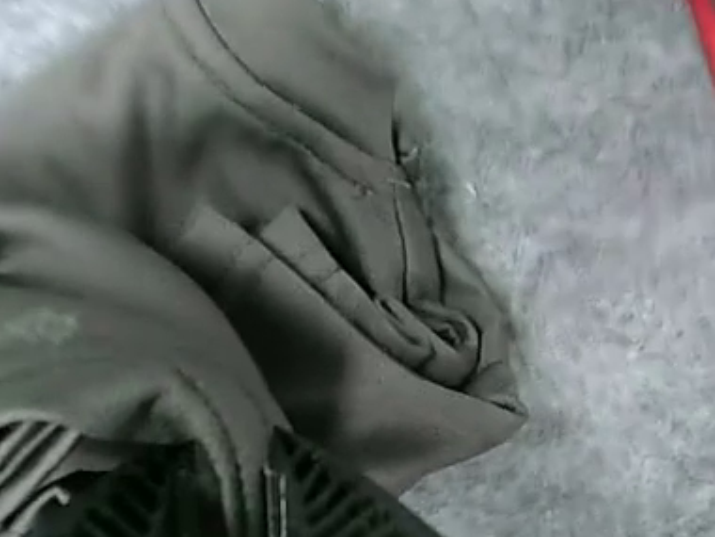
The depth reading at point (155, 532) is 10 centimeters.
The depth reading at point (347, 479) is 11 centimeters.
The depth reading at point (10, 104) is 19 centimeters.
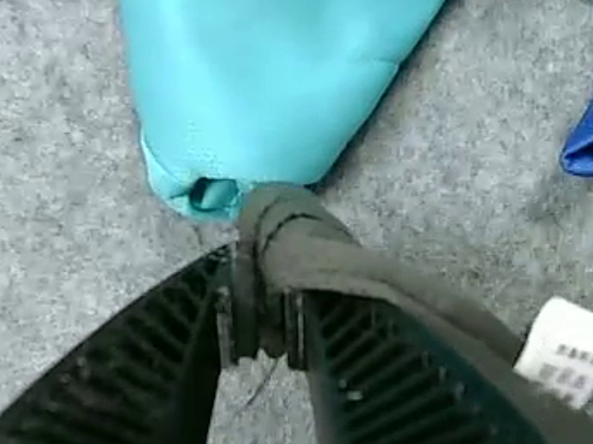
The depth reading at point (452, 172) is 19 centimeters.
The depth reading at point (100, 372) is 10 centimeters.
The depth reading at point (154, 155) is 17 centimeters.
